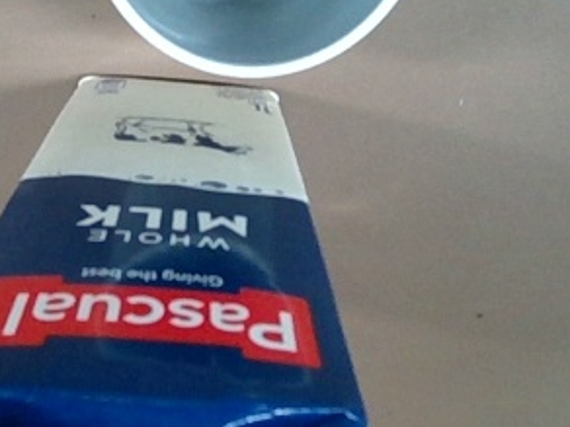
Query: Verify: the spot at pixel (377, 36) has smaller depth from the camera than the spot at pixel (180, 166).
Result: no
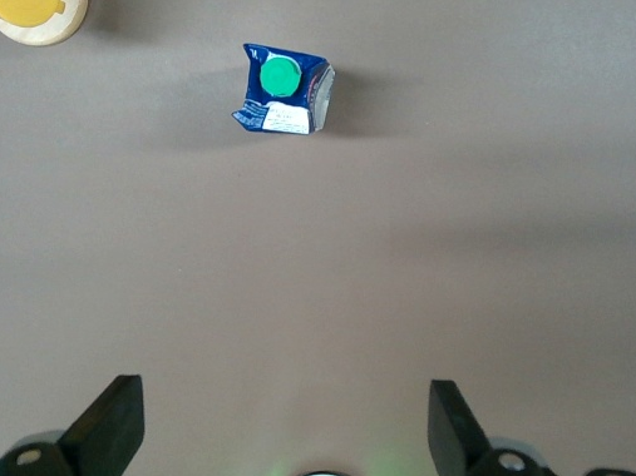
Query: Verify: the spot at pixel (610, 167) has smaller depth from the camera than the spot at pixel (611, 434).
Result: yes
